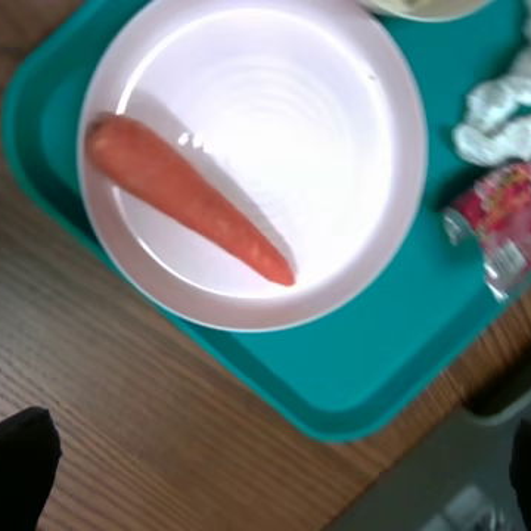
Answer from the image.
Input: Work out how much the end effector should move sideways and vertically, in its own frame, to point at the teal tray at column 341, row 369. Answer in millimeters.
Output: Move 37 mm right and 133 mm down.
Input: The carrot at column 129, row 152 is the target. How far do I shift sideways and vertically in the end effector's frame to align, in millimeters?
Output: Move the gripper 70 mm left and 24 mm up.
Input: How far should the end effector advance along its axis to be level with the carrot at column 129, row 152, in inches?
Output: 5.7 in ahead.
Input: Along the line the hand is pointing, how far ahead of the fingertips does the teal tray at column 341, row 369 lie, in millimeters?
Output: About 190 mm.
